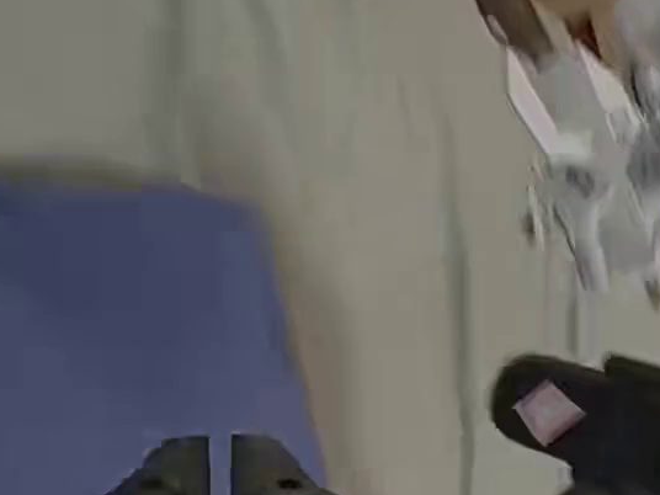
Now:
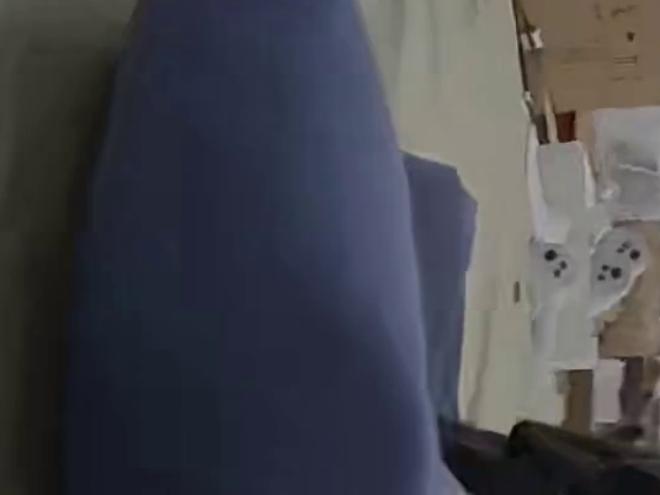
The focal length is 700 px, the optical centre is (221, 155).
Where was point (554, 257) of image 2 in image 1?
[579, 176]
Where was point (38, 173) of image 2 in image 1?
out of view
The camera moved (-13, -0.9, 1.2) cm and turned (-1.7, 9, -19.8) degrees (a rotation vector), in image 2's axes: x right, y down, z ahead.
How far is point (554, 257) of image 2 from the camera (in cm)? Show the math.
In image 1: (579, 176)
Lens distortion: too large to triangulate
Depth ≈ 71.5 cm
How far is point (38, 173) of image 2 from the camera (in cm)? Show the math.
In image 1: out of view, so can't triangulate
Depth ≈ 12.3 cm
